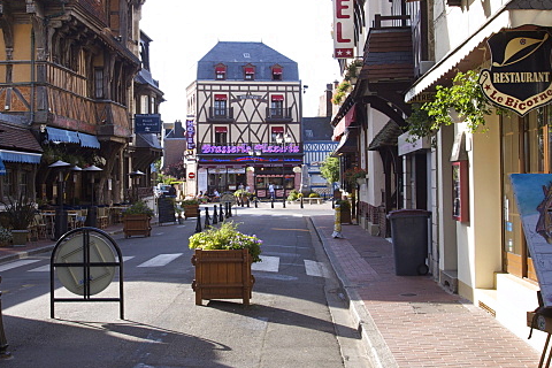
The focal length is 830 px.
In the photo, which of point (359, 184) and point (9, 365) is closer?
point (9, 365)

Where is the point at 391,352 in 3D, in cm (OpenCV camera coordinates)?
(113, 165, 837)

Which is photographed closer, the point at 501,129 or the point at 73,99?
the point at 501,129

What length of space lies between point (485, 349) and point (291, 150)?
6860cm

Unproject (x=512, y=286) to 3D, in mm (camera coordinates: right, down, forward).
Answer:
(2688, 1164, 9759)

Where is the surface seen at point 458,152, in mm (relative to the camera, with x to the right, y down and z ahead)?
(2568, -457, 11915)

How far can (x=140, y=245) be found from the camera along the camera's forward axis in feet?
74.2

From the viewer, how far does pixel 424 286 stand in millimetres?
13373

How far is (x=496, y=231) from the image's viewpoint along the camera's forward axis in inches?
438

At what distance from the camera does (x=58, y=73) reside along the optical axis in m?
28.0

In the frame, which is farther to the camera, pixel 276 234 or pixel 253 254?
pixel 276 234

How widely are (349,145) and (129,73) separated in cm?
1094

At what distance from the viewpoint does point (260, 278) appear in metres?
15.3

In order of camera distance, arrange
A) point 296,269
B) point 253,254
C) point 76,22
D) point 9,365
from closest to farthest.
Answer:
point 9,365 → point 253,254 → point 296,269 → point 76,22

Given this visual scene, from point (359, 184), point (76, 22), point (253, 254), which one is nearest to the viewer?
point (253, 254)

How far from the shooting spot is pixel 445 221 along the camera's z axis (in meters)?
13.6

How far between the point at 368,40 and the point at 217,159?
60.7 m

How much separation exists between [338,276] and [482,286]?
4457 mm

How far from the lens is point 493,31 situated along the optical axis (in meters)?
7.31

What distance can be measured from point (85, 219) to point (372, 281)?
17.0m

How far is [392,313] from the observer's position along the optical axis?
35.3 feet

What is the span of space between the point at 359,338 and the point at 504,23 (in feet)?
14.4

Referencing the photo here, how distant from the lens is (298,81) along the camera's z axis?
258 feet
